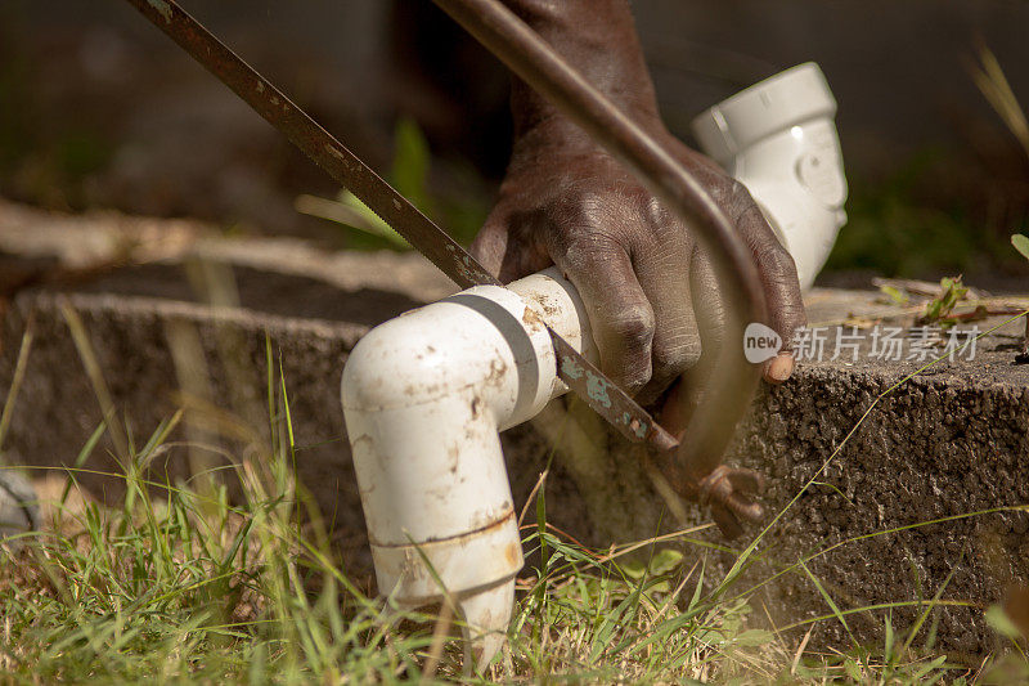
**Question:** how far away is the white pvc pipe at column 512, row 373 from the camera in this shot
[cm] Roughly is fine. Number only.
**Answer:** 54

**Question:** how far away is pixel column 782, row 525 from the camera in this shot
[cm] Roughly is fine. Number only.
**Answer:** 62

**Question:** how far away is pixel column 549, row 25 from the camera in this shot
[cm] Roughly is fine. Number only.
**Answer:** 66

**Question:** how far away is pixel column 458, row 327 from the camera in this shot
[cm] Roughly is fine. Number only.
**Answer:** 53

**Question:** how far away is pixel column 666, row 265 from the camera in this shot
[cm] Roughly is fine. Number only.
**Answer:** 59

**Question:** Estimate the distance that separates the white pvc pipe at column 512, row 373 and pixel column 458, row 327. [cm] Roughly is fine. Number only.
**Answer:** 3

**Question:** How far does pixel column 549, row 25 sit from pixel column 666, row 265 (cm)? Roughly is fine. Number only.
**Answer:** 15

